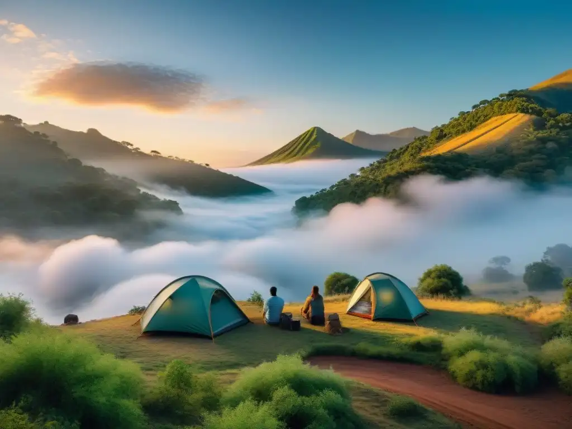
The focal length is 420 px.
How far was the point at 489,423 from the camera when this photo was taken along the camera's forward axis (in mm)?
7891

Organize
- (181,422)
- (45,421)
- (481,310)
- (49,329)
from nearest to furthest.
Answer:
1. (45,421)
2. (181,422)
3. (49,329)
4. (481,310)

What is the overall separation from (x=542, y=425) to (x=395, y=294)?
7.86 metres

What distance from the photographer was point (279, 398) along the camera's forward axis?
654 centimetres

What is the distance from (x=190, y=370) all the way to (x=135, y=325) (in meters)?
6.97

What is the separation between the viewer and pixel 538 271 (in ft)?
174

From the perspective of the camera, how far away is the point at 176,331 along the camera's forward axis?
12906 mm

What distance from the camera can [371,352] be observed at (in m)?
11.9

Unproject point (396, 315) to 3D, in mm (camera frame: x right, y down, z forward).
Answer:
(4079, 3709, 15531)

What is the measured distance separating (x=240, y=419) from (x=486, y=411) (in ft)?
18.3

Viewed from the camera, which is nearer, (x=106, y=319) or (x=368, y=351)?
(x=368, y=351)

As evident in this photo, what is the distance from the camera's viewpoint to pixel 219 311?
44.5ft

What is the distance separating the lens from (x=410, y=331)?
14.1m

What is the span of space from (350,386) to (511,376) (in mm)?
3987

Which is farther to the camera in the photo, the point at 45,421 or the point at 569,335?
the point at 569,335

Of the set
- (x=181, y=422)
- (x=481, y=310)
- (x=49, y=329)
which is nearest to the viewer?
(x=181, y=422)

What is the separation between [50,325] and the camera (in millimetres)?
13094

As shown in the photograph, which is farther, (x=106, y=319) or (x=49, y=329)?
(x=106, y=319)

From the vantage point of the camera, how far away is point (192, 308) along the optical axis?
516 inches

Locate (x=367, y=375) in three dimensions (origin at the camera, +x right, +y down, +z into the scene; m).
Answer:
(2.02, 3.98, 10.41)

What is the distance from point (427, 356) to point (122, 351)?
27.2 feet

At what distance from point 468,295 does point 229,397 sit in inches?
933

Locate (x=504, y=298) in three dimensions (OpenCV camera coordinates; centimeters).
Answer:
(2357, 900, 4550)
